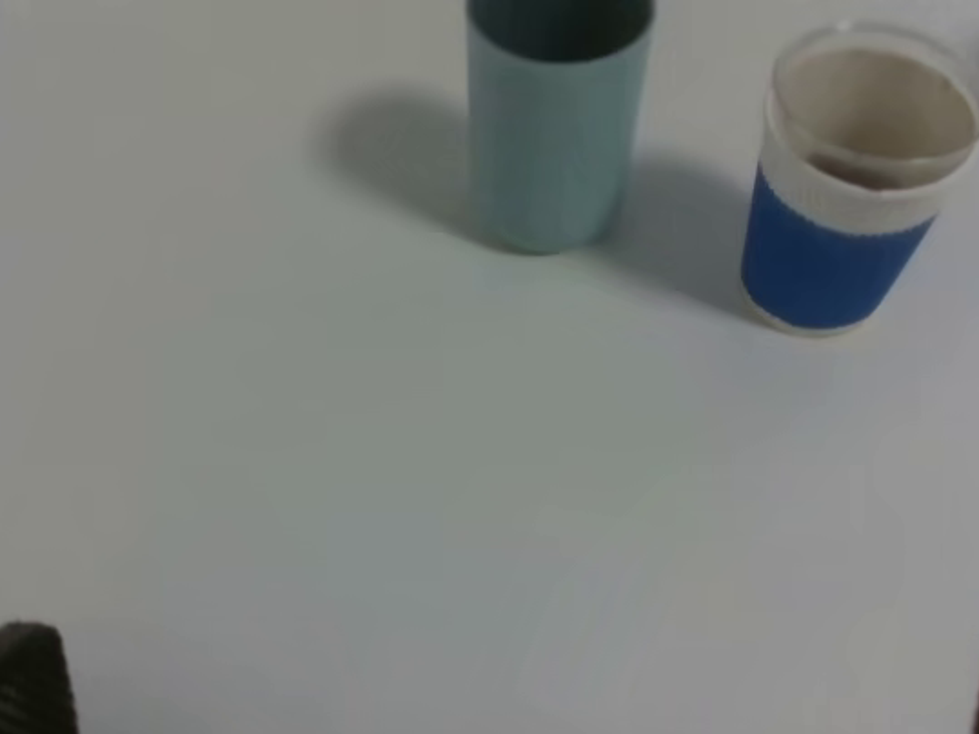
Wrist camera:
open gripper how much for the blue cup at (876, 109)? Reply in plain English.
The real-world width of the blue cup at (876, 109) is close to 61 mm.

How much distance lies between the blue cup at (876, 109) and the teal cup at (549, 109), point to point? Reply in plain English.
The estimated distance from the teal cup at (549, 109) to the blue cup at (876, 109) is 113 mm.

Tell me the distance from the viewpoint to the teal cup at (549, 109). Reply in plain English.
The depth at the teal cup at (549, 109) is 403 mm.

How long is the blue cup at (876, 109) in actual size? Reply in plain English.
Physically, the blue cup at (876, 109) is about 112 mm in length.

